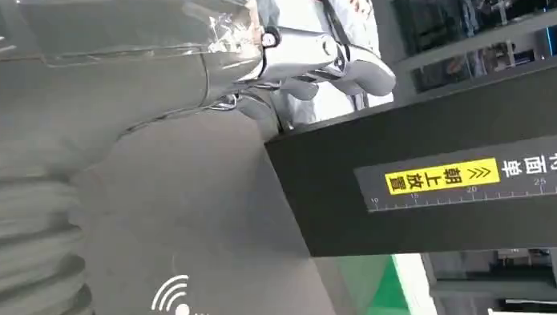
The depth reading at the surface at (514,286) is 2574 mm.
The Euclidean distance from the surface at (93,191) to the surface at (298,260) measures 218 mm.
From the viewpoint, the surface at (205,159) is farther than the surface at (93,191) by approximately 76 mm.
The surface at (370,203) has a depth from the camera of 314 mm.
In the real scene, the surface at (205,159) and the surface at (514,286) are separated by 3155 mm, point to point.
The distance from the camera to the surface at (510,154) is 239 mm.
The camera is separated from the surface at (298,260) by 364 mm.
